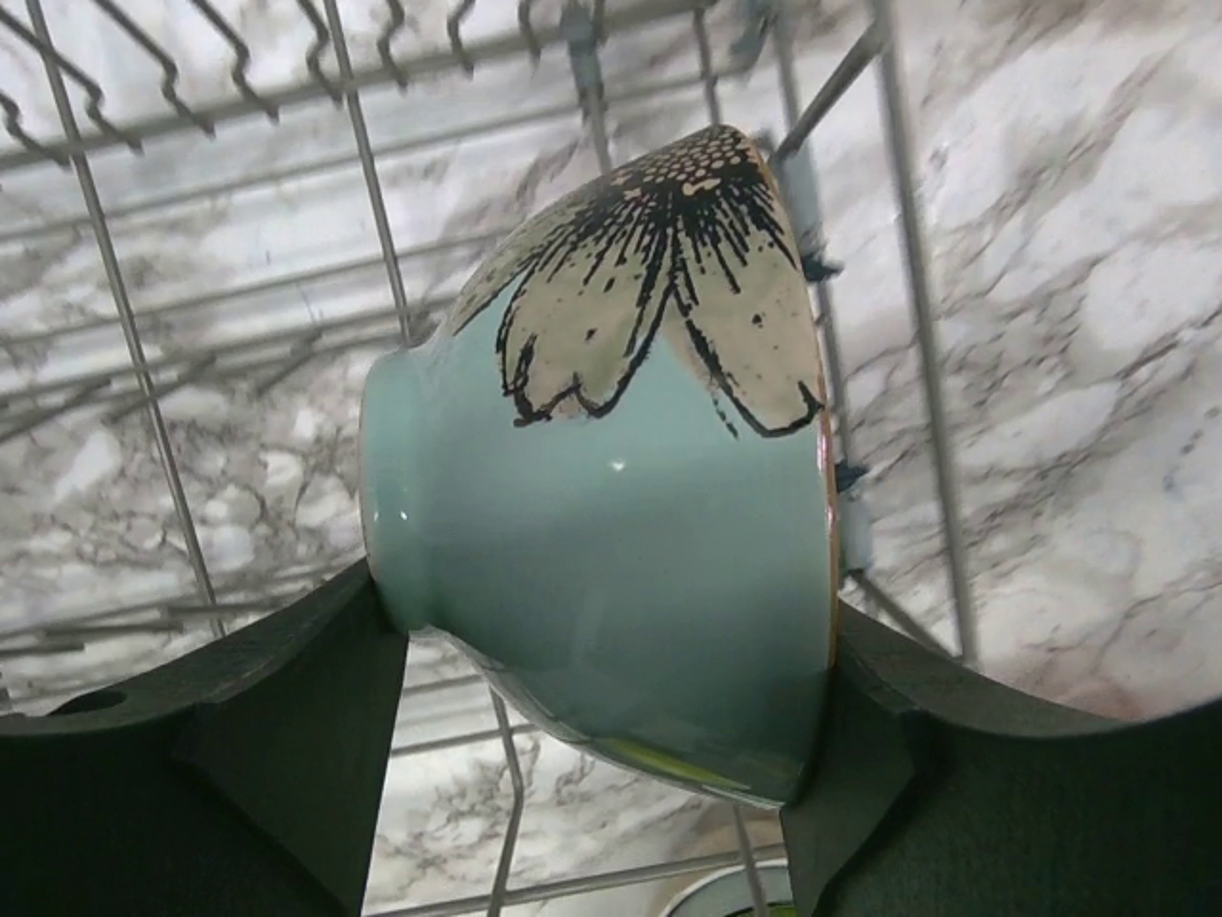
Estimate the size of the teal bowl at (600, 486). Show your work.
True span ≈ 8.4 cm
Opposite edges: (581, 187), (611, 762)
Span in the image = √((611 - 581)² + (762 - 187)²) = 576 px
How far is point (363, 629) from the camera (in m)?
0.114
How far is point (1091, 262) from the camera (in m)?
0.320
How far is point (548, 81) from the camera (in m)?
0.313
